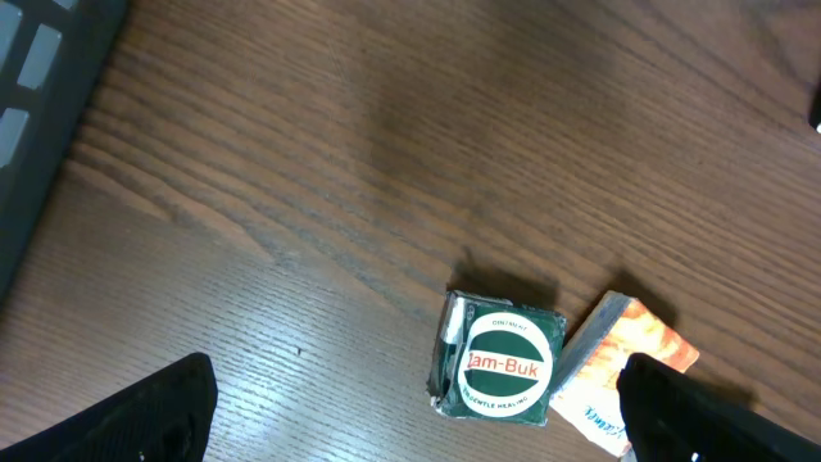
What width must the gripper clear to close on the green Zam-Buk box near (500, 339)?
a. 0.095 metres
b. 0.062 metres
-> b.
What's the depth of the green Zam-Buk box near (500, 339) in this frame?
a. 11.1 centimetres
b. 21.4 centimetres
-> b.
